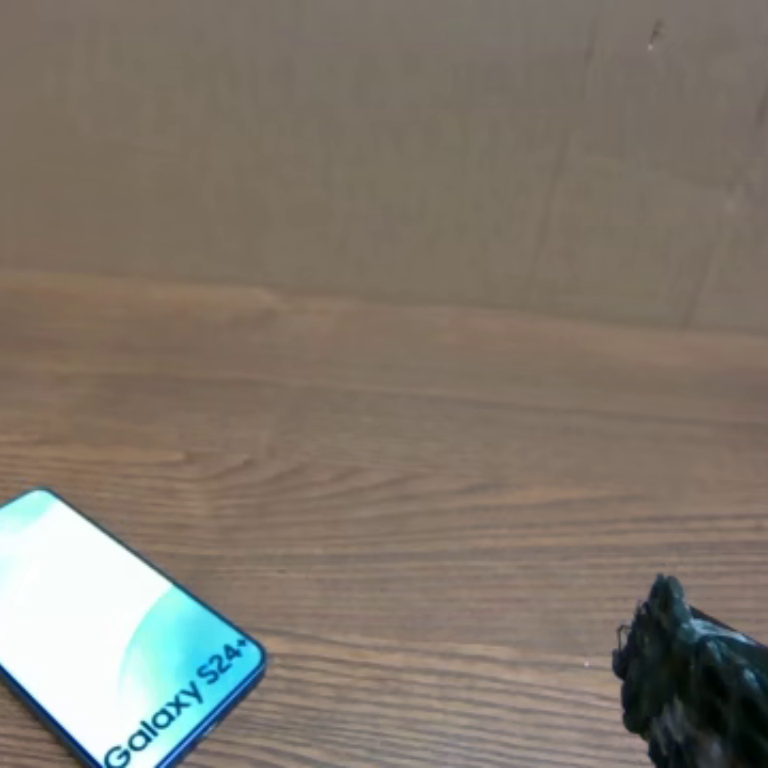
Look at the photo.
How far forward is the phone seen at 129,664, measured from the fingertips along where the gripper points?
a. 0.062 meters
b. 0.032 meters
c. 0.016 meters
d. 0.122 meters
d.
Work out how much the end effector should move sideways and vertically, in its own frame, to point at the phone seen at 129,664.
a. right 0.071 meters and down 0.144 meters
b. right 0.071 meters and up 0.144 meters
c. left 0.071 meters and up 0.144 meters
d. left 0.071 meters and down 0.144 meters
d.
